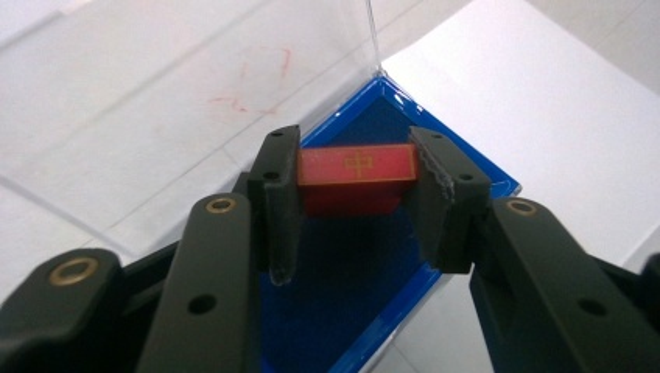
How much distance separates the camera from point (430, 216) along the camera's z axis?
91 mm

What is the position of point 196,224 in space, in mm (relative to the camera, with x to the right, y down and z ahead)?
(-28, 8, 70)

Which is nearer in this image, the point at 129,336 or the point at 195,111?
the point at 129,336

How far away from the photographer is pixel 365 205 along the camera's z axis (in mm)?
116

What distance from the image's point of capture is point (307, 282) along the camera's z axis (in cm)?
13.3

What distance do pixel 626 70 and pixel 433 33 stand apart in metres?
0.11

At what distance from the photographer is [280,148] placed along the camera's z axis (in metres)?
0.10

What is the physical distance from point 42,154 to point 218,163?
89 mm

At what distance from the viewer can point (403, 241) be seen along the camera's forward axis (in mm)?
138

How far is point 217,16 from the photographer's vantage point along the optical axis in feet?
0.66

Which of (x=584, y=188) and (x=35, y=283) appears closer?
(x=35, y=283)

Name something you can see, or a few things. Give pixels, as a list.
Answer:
- clear box (374,257)

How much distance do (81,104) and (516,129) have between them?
0.23 metres

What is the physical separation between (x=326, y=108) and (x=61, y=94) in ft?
0.47

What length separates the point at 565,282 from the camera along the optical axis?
0.06 metres

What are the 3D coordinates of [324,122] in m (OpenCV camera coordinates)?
(-0.002, -0.029, 0.155)

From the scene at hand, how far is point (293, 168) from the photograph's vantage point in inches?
3.60

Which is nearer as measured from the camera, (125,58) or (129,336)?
(129,336)
